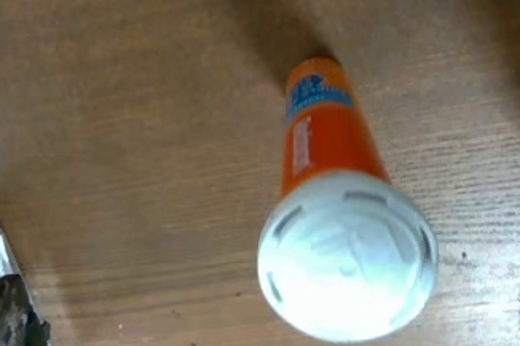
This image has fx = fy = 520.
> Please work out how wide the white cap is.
That'd be about 1.3 inches.
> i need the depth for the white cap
3.7 inches, roughly.
